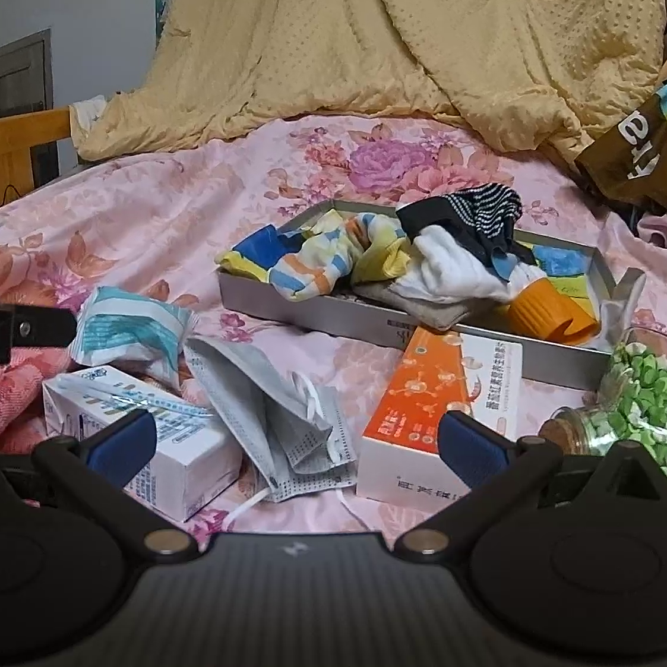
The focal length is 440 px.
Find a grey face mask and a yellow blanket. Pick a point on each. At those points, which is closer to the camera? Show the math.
Grey face mask: at (293, 432), depth ≈ 19.5 cm
Yellow blanket: at (511, 16), depth ≈ 71.3 cm
Compare the depths: 19.5 < 71.3
Closer to the camera: grey face mask
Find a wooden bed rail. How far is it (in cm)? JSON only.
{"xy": [6, 145], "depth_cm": 52.1}
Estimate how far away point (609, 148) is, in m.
0.482
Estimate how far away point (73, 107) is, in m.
0.650
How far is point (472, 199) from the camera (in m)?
0.323
